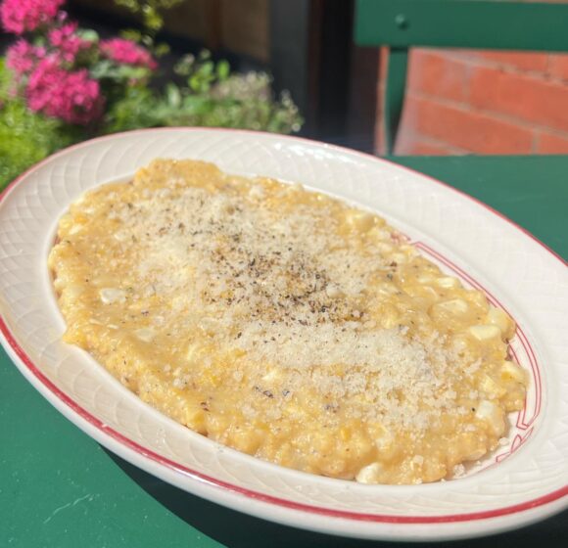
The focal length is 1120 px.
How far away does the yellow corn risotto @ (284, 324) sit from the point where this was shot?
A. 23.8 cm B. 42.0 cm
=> B.
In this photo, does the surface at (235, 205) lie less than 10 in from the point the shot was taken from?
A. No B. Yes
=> A.
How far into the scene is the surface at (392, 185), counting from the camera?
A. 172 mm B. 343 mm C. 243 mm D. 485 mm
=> D.
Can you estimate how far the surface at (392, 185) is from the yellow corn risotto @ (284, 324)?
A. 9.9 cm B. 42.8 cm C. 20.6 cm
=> A.
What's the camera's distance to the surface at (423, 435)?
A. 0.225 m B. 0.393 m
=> B.
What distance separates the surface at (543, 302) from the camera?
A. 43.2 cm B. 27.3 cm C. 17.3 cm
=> A.
